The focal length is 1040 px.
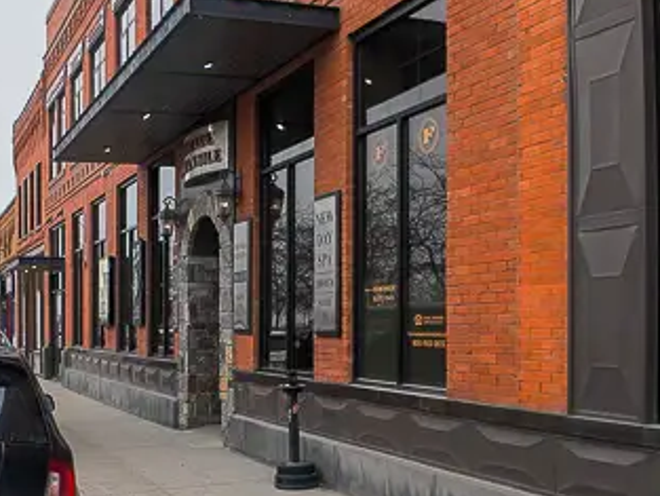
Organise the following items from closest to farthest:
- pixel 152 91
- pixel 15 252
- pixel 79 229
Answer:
pixel 152 91 → pixel 79 229 → pixel 15 252

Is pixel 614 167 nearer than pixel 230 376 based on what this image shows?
Yes

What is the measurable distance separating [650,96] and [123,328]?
14.8 m

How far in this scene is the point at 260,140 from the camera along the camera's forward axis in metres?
12.7

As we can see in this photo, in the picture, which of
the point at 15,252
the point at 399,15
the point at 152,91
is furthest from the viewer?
the point at 15,252

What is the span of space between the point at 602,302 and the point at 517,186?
121cm

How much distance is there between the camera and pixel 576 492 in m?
6.63

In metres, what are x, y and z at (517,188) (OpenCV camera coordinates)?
(1.30, -0.41, 7.35)

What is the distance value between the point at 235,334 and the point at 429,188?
4.89 metres

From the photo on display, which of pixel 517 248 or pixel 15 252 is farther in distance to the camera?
pixel 15 252

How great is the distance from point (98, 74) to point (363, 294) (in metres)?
14.7

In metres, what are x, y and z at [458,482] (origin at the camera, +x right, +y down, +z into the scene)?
(0.93, 1.70, 7.65)

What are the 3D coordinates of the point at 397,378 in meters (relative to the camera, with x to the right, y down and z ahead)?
(0.59, 1.15, 9.25)

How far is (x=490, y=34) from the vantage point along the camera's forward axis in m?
7.79

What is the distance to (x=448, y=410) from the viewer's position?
26.4ft

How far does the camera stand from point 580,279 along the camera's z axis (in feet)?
21.8

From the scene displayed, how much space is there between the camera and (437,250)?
8.78m

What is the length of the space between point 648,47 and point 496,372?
2512 mm

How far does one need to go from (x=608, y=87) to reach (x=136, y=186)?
46.2 ft

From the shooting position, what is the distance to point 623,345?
249 inches

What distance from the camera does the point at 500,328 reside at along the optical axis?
24.7 ft

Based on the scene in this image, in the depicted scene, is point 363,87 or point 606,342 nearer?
point 606,342

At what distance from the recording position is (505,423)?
734cm
